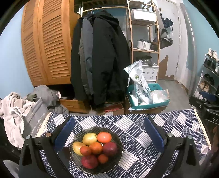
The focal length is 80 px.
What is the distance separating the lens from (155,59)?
972 mm

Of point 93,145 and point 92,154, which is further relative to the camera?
point 93,145

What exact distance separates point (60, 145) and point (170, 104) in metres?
1.365

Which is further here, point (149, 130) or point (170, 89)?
point (170, 89)

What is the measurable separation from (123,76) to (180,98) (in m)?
1.242

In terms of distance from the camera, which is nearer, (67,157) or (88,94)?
(67,157)

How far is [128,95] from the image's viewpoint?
690 millimetres

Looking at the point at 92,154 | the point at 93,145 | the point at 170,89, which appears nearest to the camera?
the point at 92,154

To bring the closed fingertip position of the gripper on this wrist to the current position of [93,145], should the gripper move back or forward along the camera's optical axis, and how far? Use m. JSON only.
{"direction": "forward", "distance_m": 0.172}

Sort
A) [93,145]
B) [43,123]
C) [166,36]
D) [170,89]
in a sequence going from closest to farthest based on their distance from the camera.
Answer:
[93,145], [43,123], [166,36], [170,89]

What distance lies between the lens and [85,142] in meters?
0.332

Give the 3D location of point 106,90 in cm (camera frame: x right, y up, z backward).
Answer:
(-1.9, 1.7, -66.9)

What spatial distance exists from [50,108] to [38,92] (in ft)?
0.702

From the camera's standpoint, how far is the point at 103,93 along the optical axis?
645mm

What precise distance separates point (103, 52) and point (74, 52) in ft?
0.758

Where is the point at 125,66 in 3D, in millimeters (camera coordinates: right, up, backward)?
(128, 197, -620)

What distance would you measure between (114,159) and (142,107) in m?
0.416

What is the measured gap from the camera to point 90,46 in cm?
49.8

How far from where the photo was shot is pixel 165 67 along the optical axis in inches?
57.63

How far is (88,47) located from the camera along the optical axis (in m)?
0.501

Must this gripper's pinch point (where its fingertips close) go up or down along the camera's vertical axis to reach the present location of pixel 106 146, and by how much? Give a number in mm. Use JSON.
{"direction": "down", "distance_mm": 186}

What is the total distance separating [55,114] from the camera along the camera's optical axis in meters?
0.491

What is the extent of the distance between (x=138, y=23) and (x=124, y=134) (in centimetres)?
104.4

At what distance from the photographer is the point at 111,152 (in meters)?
0.271

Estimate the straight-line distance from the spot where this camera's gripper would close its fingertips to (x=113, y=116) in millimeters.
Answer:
358

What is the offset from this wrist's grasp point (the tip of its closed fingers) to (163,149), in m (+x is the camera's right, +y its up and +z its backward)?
(0.051, -0.018, 0.079)

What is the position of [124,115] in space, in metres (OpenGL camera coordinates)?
(0.088, -0.137, -0.469)
